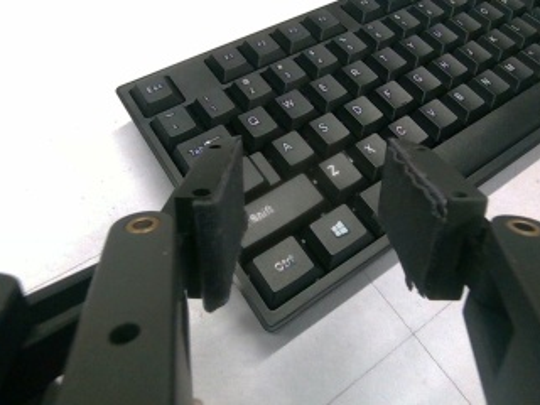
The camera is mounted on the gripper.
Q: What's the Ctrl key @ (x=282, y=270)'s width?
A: 0.020 m.
